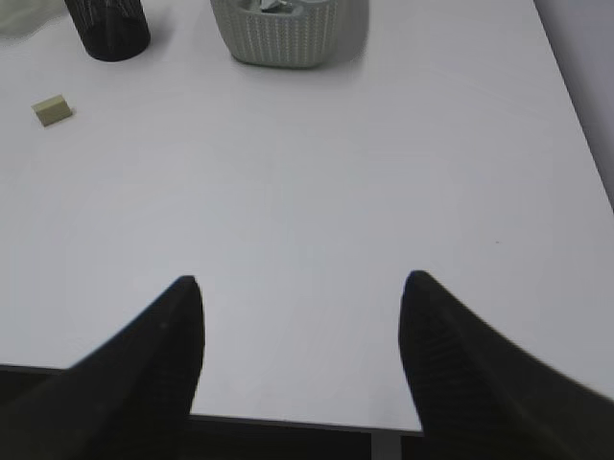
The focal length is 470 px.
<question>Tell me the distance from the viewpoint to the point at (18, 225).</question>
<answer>16.1 inches.</answer>
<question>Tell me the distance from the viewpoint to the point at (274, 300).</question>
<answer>14.4 inches.</answer>
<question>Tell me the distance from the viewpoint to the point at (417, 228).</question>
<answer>16.0 inches.</answer>
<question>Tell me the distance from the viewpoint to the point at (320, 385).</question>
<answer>12.9 inches.</answer>
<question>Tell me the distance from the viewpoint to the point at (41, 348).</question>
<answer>13.5 inches.</answer>
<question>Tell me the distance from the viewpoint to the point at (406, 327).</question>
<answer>4.6 inches.</answer>
